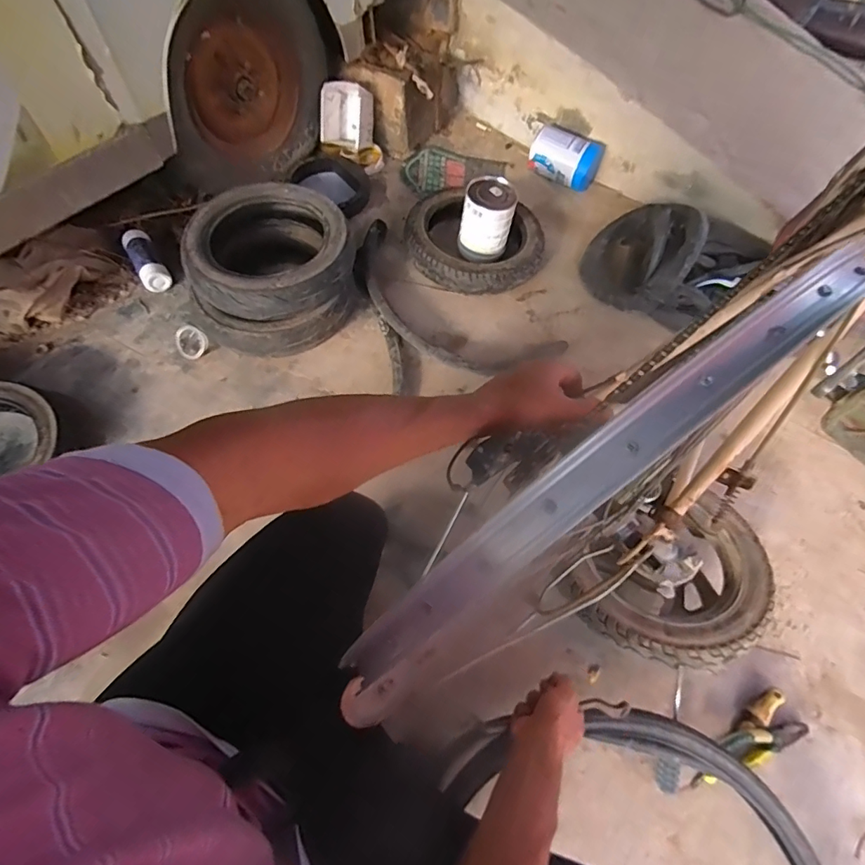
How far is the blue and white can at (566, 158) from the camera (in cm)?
146.1
